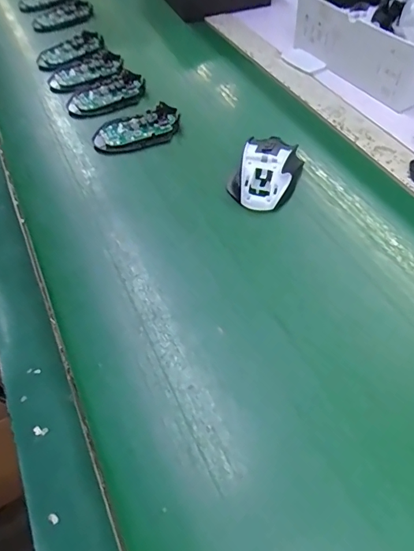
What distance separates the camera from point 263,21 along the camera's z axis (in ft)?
2.652

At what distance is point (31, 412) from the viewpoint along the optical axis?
34.4 centimetres

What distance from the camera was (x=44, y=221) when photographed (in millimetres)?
480

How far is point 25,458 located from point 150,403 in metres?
0.098

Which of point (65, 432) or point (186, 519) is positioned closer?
point (186, 519)

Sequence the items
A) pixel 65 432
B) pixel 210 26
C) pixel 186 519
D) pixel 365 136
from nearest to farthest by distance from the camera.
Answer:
pixel 186 519
pixel 65 432
pixel 365 136
pixel 210 26

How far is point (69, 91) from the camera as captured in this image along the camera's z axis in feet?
2.108

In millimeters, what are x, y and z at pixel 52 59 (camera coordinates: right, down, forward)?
(-256, -359, 696)

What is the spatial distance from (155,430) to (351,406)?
154mm

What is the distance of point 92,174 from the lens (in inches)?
20.36

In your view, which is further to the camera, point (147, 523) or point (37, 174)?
point (37, 174)

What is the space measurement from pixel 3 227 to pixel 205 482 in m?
0.335

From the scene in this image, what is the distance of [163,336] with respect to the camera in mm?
377

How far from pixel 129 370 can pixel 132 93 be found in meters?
0.434

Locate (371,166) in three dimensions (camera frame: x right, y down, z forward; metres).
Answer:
(0.199, -0.132, 0.498)

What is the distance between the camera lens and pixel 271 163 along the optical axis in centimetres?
46.2

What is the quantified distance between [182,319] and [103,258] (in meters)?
0.117

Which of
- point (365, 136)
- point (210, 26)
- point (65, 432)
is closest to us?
point (65, 432)

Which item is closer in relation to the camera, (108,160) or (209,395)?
(209,395)

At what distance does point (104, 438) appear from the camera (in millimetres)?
338

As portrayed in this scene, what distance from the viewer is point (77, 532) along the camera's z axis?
295 millimetres

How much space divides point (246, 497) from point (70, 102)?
1.834 feet

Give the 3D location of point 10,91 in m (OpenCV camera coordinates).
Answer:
(-0.306, -0.288, 0.660)
